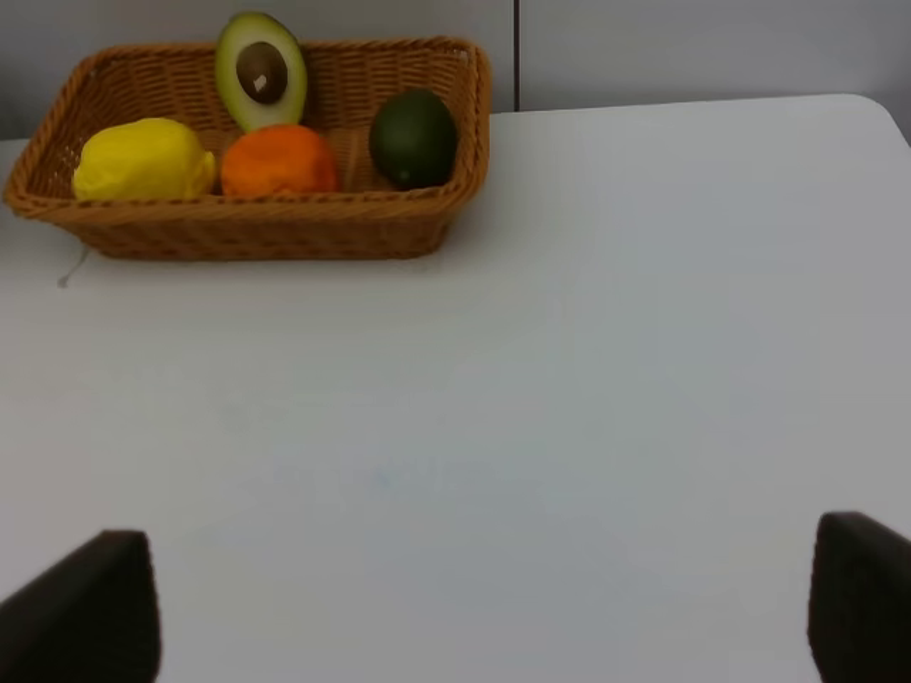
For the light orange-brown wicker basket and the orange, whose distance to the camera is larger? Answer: light orange-brown wicker basket
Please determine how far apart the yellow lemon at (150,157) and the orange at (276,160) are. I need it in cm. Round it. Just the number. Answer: 8
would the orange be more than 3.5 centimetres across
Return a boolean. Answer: true
